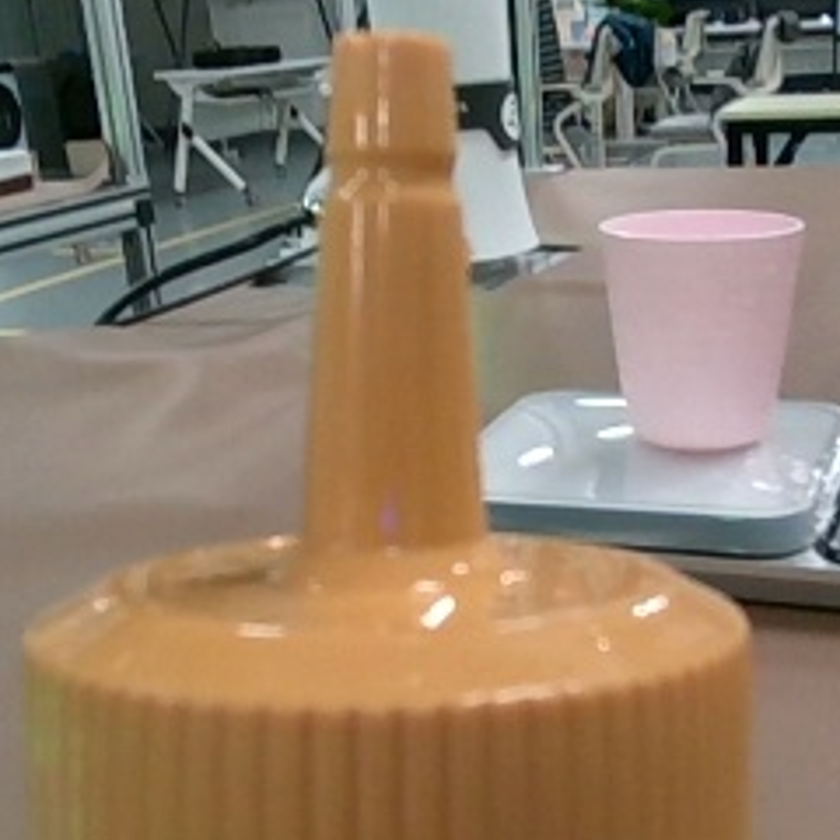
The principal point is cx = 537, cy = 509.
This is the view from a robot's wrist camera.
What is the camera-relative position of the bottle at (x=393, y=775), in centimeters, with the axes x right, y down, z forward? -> (-0.8, 1.6, 8.0)
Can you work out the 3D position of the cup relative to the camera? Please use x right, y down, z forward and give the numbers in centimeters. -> (5.7, -8.3, 48.8)
